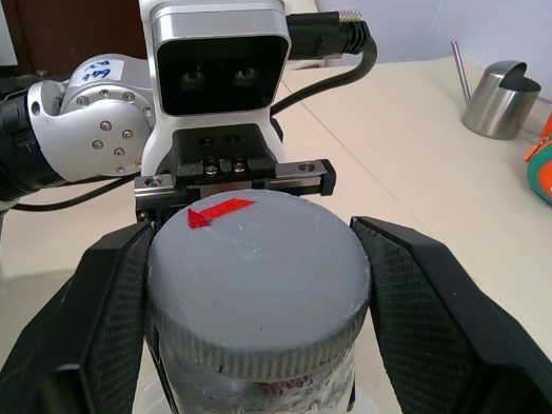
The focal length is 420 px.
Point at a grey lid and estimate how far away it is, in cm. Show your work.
Pixel: (260, 292)
Edge pixels: (149, 285), (369, 285)
Apparent span = 369 - 149 = 220 px
True span ≈ 4.5 cm
Distance = focal length · true span / apparent span = 420 · 4.5 / 220 = 8.6 cm
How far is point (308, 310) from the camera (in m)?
0.078
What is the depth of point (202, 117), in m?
0.155
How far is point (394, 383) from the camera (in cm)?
8.4
